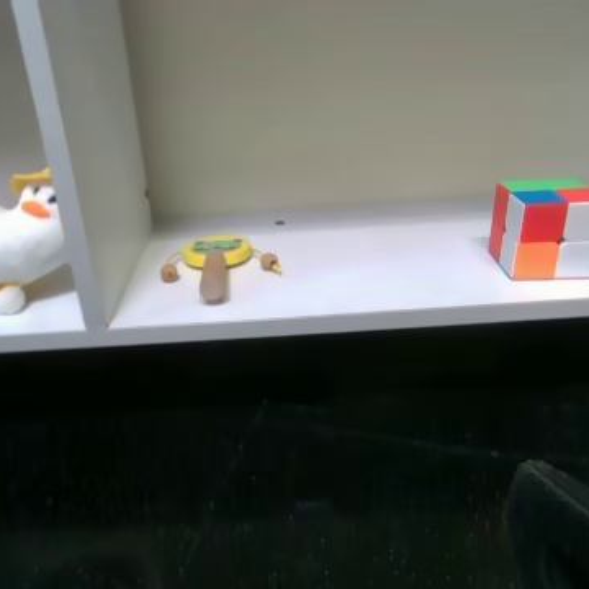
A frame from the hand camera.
**Please find the distance between the colour cube and the gripper's fingertips. In centimetres, please. Answer in JSON.**
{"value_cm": 27.8}

